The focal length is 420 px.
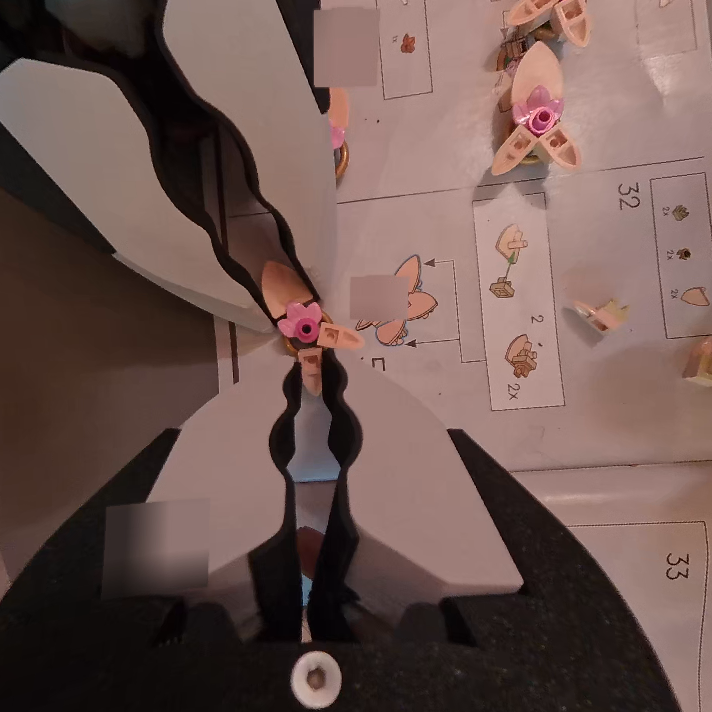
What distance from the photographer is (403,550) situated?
2.62 inches

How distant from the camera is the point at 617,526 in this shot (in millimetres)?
141

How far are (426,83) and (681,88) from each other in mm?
84

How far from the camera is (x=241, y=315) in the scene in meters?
0.14

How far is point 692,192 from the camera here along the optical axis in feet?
0.51

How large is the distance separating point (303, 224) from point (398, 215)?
4.5cm

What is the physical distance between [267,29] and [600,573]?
12.8cm

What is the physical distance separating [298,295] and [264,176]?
0.136 ft

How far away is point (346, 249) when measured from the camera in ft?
0.51

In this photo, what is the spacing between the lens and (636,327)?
0.15 metres

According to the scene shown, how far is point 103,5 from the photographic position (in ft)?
0.34

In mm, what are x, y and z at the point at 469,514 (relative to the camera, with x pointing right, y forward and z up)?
(20, 75, -29)

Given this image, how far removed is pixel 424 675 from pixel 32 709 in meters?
0.05

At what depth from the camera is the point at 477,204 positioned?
0.16 metres

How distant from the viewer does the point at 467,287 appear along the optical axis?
0.15 metres

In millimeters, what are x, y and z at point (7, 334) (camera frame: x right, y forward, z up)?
(-139, 155, 8)

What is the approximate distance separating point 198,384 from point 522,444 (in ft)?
0.39

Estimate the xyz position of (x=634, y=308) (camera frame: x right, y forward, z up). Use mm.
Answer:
(94, 153, 15)
